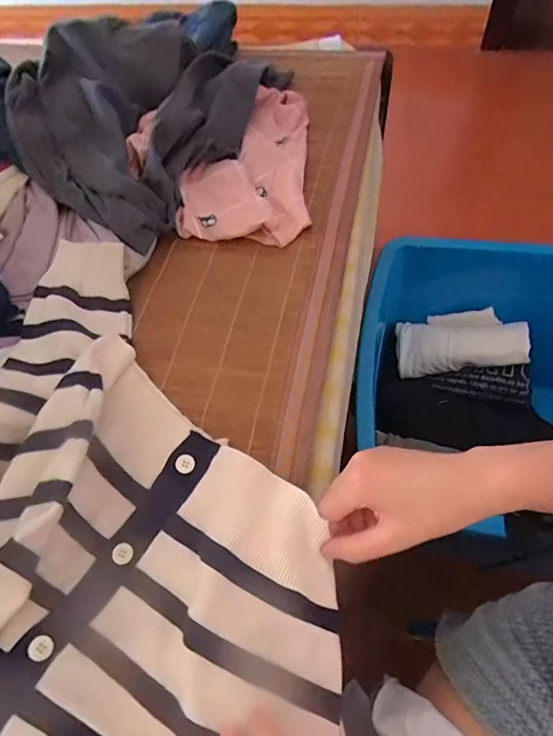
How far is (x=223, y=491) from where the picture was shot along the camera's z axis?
36.1 centimetres

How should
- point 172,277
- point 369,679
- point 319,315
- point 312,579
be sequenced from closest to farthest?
point 312,579, point 319,315, point 172,277, point 369,679

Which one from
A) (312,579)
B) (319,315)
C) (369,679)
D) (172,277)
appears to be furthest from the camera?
(369,679)

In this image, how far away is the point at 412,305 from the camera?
81.6cm

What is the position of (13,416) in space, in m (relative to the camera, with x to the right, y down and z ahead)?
(-0.220, 0.041, 0.384)

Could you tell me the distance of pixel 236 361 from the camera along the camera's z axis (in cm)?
45.5

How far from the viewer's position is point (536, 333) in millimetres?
804

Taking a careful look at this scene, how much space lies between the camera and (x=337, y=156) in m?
0.600

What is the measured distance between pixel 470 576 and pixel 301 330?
0.508 metres

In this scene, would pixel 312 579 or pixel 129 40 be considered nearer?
pixel 312 579

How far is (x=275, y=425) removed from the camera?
1.343 ft

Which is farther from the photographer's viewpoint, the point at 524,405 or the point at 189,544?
the point at 524,405

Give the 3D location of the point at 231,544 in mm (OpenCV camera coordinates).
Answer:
(-34, 135, 347)

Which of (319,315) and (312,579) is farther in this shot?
(319,315)

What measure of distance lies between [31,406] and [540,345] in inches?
31.81

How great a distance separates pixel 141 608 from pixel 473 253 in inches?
25.52

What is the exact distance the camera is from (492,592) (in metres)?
0.681

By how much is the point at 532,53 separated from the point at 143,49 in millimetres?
1608

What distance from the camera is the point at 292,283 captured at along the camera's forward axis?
1.629 ft

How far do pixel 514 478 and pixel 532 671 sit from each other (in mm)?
177

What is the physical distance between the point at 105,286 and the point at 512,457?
1.377ft

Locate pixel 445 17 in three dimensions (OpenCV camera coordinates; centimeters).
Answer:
(56.6, -117.7, 154.8)

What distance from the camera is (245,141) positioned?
24.14 inches
